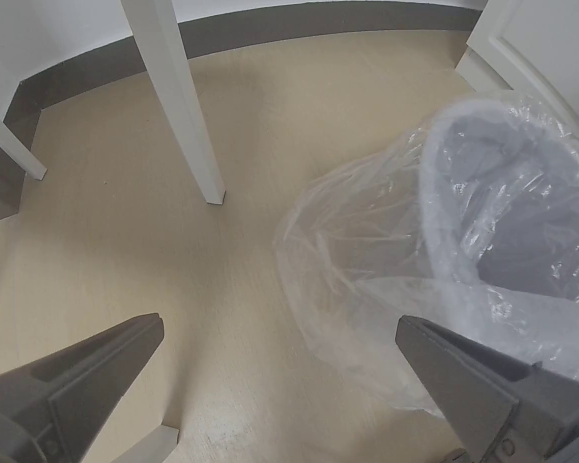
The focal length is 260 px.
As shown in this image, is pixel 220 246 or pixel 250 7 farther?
pixel 250 7

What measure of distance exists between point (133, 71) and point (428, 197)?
2.089 feet

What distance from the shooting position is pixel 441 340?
0.247ft

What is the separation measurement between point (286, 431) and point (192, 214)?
319 mm

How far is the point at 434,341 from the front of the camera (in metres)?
0.07

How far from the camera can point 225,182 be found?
39.0cm

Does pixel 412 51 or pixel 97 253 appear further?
pixel 412 51

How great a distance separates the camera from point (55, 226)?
0.34 m

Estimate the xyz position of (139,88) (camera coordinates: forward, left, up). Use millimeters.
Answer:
(450, 325, 302)

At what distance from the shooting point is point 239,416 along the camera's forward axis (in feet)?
0.93

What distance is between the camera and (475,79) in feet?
1.66

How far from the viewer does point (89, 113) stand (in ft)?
1.38

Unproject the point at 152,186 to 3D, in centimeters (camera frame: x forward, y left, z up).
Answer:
(37.8, 22.0, 6.8)

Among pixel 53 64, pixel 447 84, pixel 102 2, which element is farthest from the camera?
pixel 447 84

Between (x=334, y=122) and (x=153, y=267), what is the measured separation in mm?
390

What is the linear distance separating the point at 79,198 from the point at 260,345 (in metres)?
0.38

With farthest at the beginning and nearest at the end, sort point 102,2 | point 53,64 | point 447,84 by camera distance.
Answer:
point 447,84 → point 53,64 → point 102,2

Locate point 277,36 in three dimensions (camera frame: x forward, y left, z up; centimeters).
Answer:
(51.7, 2.4, 46.9)

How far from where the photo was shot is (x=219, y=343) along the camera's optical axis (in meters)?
0.31

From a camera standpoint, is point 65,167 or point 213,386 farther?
point 65,167

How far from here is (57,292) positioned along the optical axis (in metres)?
0.31

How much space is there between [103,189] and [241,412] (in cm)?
39.4

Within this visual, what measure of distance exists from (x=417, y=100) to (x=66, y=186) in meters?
0.73
